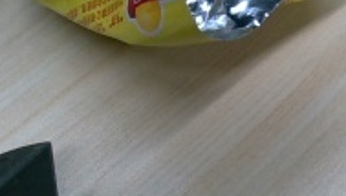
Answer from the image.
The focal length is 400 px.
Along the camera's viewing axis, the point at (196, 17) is 73 millimetres out.
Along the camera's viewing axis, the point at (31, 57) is 127 millimetres out.
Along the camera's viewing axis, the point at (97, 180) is 104 millimetres out.
